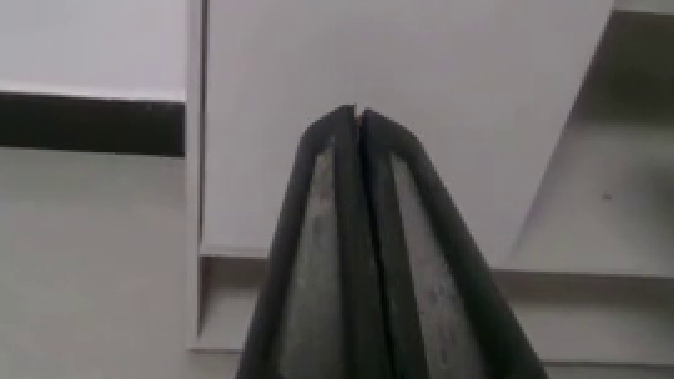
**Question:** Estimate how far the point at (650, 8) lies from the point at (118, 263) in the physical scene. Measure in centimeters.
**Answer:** 56.5 centimeters

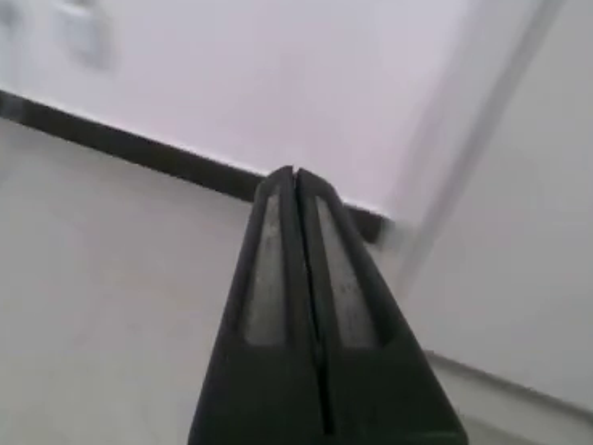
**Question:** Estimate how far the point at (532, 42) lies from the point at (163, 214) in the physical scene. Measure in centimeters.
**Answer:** 73.2 centimeters

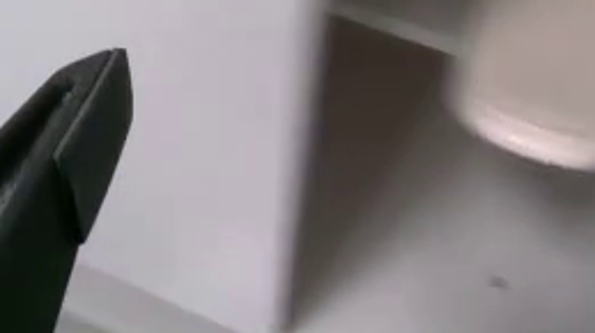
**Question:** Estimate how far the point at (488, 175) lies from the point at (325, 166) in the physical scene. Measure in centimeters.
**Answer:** 12.7 centimeters

